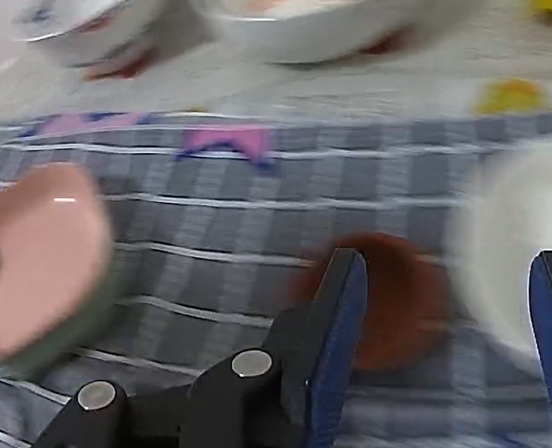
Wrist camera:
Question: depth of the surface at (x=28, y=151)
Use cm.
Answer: I'd estimate 43.5 cm.

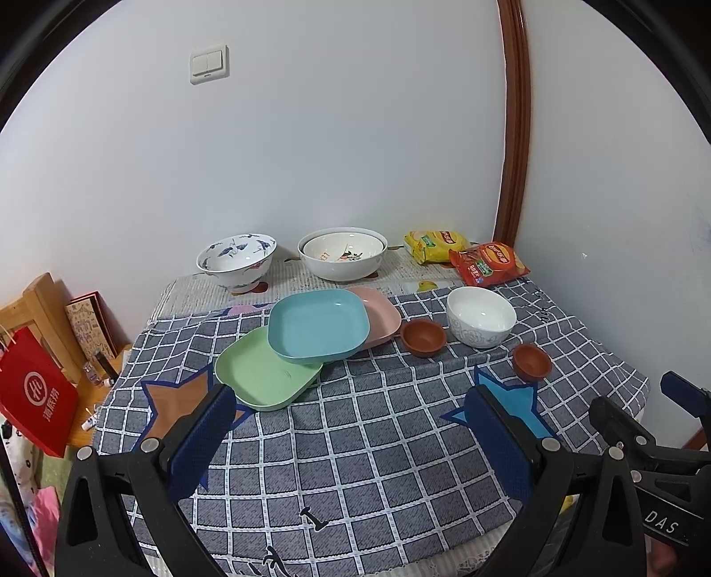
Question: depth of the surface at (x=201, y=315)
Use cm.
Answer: I'd estimate 48.5 cm.

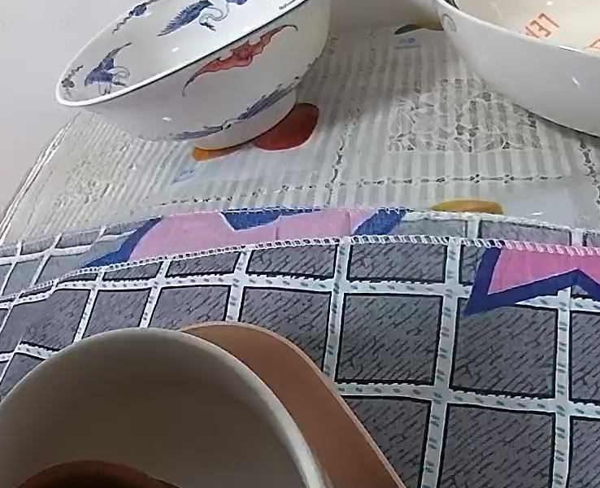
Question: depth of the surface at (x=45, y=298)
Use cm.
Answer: I'd estimate 25.9 cm.

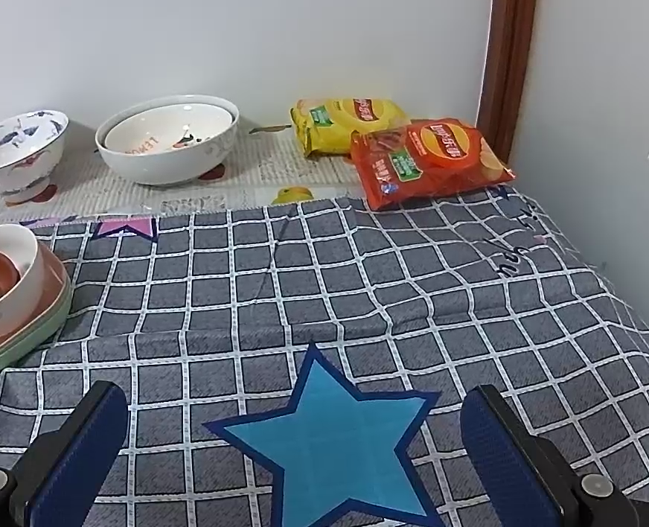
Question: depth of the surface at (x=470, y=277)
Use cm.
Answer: I'd estimate 42.4 cm.

